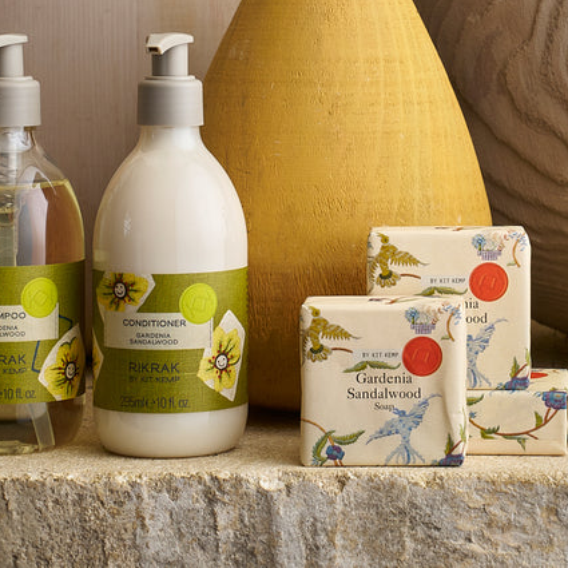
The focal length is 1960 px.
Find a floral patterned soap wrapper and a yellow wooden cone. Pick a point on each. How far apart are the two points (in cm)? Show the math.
Floral patterned soap wrapper: pixel (382, 381), depth ≈ 82.7 cm
Yellow wooden cone: pixel (328, 120), depth ≈ 92.4 cm
Offset in the image plane ≈ 10.9 cm
Depth offset = 92.4 - 82.7 = 9.7 cm
Total distance = sqrt(offset in the image plane^2 + depth offset^2) = sqrt(10.9^2 + 9.7^2) = 14.6 cm
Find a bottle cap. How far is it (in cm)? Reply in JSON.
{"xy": [170, 84], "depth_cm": 86.6}
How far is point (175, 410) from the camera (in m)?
0.845
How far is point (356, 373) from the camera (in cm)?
82.9
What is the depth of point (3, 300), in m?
0.856
